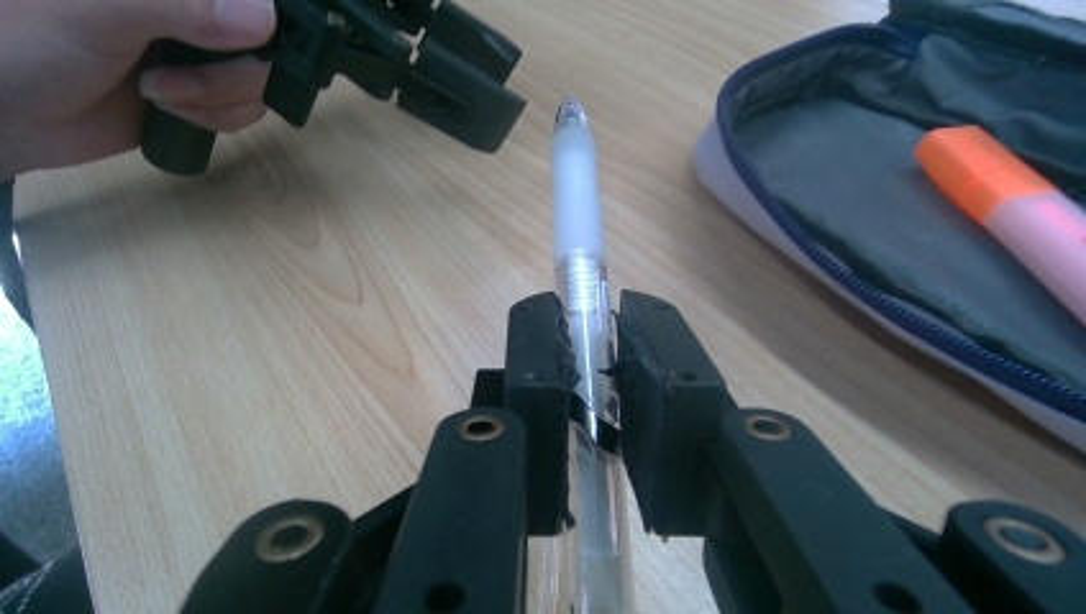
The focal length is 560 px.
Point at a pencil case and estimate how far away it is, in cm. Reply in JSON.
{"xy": [831, 106], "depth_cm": 23.8}
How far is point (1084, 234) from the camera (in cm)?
16.7
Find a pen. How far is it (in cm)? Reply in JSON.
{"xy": [598, 495], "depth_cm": 8.4}
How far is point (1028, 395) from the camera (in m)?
0.130
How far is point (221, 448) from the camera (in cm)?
16.7
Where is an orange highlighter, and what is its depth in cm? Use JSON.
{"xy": [979, 172], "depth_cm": 18.9}
